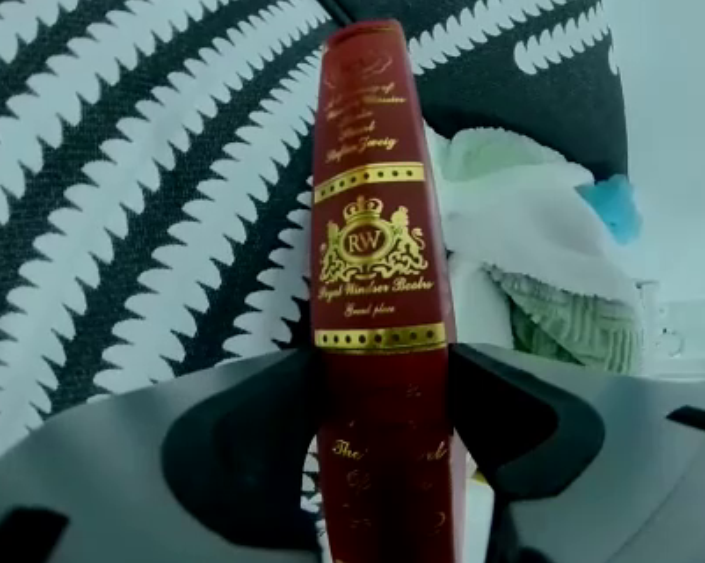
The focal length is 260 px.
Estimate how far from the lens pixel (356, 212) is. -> About 88 mm.
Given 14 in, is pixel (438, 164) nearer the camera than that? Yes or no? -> Yes.
